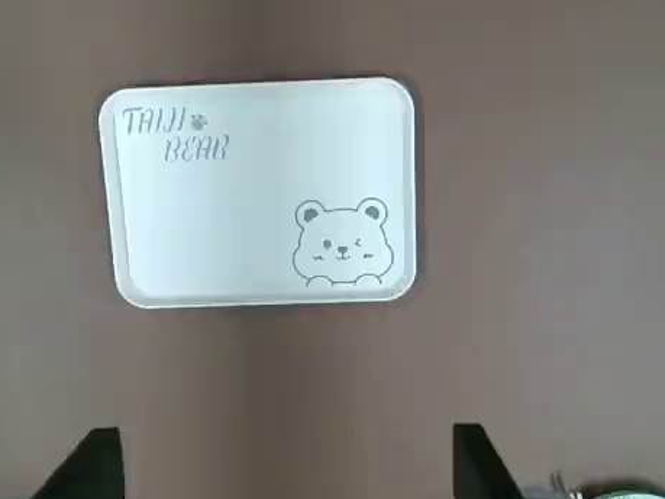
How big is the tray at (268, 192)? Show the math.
Real span ≈ 31.0 cm
Edge pixels: (107, 197), (414, 188)
Span in the image = √((414 - 107)² + (197 - 188)²) = 307 px
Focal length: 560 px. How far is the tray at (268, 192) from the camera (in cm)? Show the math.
Distance = focal length · real span / span in the image = 560 · 31.0 / 307 = 56.5 cm
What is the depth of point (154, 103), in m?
0.551
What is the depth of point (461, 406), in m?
0.599
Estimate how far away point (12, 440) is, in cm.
61.7
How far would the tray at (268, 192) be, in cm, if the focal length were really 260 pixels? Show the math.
Distance = focal length · real span / span in the image = 260 · 31.0 / 307 = 26.3 cm
